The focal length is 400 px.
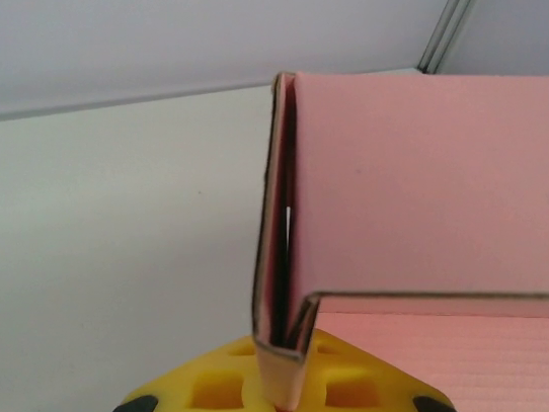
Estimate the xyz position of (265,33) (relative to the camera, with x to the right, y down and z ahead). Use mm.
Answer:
(-12, -254, 584)

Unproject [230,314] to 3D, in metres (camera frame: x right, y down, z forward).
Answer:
(-0.034, 0.084, 0.310)

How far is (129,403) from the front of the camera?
2.43 inches

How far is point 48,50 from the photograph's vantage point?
448 millimetres

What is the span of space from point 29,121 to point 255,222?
266 millimetres

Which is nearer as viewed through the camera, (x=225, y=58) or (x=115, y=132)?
(x=115, y=132)

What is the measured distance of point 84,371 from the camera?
261 mm

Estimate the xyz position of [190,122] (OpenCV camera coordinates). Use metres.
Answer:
(-0.100, -0.099, 0.479)

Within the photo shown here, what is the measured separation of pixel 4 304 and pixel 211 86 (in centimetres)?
39.8

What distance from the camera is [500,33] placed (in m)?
0.678

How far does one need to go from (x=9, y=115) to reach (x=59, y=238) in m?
0.212

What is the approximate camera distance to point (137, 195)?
0.379 m

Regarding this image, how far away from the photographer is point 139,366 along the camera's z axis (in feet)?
0.884

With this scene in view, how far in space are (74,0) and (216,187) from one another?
0.254 metres

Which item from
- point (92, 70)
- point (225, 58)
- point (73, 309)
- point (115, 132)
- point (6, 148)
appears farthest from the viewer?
point (225, 58)

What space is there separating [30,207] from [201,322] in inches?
7.22

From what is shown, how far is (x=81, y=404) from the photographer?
24.7 centimetres

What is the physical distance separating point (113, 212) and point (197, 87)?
0.927 feet

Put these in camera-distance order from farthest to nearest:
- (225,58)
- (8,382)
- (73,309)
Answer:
(225,58) > (73,309) > (8,382)

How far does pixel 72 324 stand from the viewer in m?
0.281

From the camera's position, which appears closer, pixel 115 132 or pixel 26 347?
pixel 26 347

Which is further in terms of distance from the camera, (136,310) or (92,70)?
(92,70)

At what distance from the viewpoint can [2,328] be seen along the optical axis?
27.0 cm
